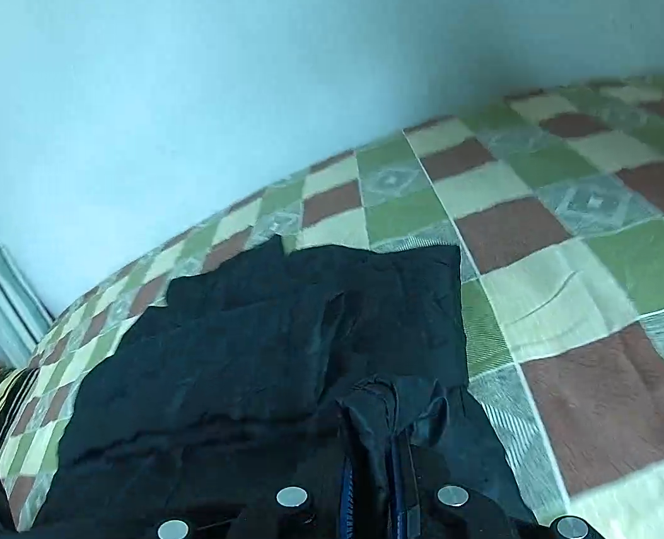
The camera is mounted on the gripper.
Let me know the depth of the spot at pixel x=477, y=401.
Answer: 8.4 inches
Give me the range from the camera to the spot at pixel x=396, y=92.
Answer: 27.8 inches
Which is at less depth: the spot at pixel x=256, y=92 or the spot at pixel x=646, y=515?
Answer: the spot at pixel x=646, y=515
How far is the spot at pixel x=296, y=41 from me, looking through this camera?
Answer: 26.6 inches
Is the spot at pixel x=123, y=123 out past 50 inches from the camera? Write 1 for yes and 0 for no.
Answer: 0
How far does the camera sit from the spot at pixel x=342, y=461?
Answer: 3.4 inches
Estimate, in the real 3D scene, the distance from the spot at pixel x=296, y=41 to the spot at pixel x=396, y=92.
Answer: 8.9 inches
